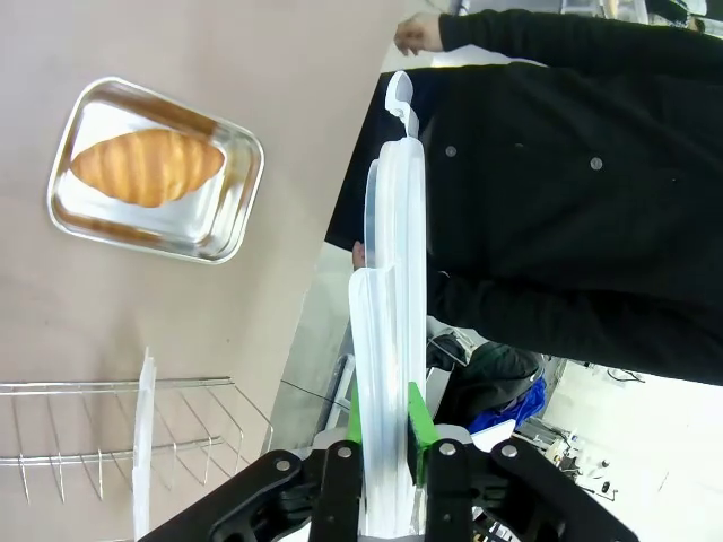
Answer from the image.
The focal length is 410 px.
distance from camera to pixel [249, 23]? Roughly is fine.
It's about 36 centimeters away.
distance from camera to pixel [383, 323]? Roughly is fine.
It's about 12 centimeters away.
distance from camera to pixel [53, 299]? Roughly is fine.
It's about 30 centimeters away.
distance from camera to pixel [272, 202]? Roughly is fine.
It's about 45 centimeters away.
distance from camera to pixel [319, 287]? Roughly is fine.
It's about 175 centimeters away.
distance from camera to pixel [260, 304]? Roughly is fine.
It's about 47 centimeters away.
